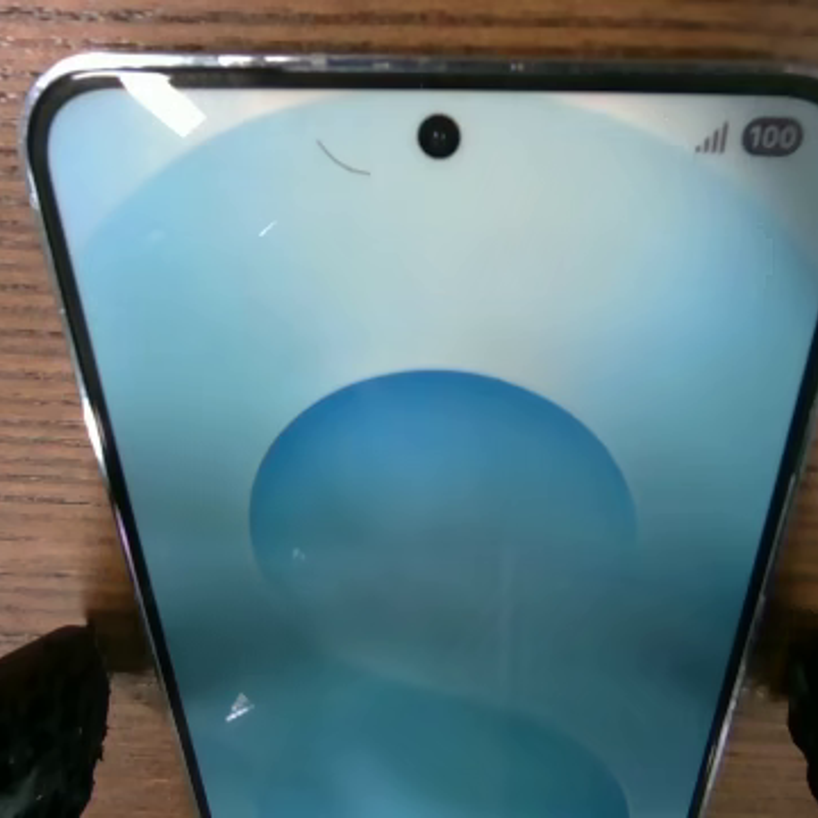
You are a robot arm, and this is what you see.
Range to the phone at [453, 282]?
0.067 m
